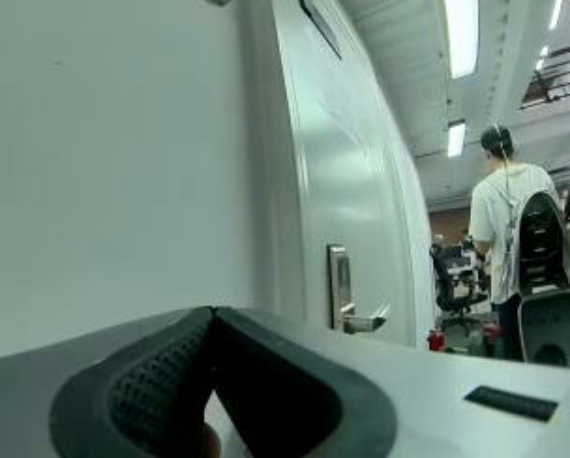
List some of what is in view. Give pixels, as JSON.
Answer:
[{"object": "person", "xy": [512, 228]}]

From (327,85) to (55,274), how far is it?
2.262ft

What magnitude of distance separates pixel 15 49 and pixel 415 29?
2.579 m

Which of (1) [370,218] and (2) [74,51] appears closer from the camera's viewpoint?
(2) [74,51]

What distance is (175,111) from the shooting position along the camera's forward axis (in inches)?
8.19

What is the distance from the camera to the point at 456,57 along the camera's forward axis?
67.23 inches

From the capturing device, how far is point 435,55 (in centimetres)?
223.4

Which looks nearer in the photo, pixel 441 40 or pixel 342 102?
pixel 342 102

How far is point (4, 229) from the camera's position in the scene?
97mm

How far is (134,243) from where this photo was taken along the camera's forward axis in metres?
0.168

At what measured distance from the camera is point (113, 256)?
154 mm

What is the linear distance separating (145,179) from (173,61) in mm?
120

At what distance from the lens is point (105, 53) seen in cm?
14.9

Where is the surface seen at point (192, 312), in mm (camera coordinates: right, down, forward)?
(-34, 32, 103)

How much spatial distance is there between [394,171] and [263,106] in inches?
46.51

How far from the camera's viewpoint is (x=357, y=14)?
166.8 centimetres

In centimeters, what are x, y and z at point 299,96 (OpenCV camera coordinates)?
(3.2, -22.9, 46.9)

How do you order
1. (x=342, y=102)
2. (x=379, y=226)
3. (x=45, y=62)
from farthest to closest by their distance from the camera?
(x=379, y=226) > (x=342, y=102) > (x=45, y=62)
